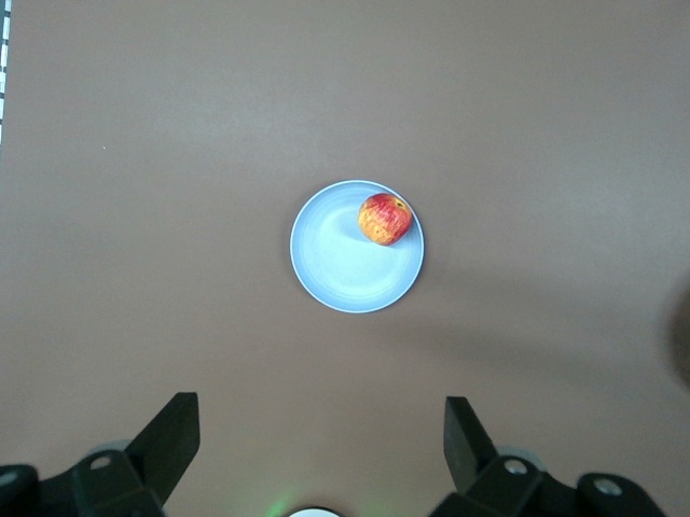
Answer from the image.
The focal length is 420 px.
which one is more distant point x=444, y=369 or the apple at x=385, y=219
point x=444, y=369
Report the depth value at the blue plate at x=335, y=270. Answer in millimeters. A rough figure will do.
650
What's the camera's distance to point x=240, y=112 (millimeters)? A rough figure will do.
636
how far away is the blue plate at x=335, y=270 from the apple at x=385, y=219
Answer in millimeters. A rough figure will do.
133
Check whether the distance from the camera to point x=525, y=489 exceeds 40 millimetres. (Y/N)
Y
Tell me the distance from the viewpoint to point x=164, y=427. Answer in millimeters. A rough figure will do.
124
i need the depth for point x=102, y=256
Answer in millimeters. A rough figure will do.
689
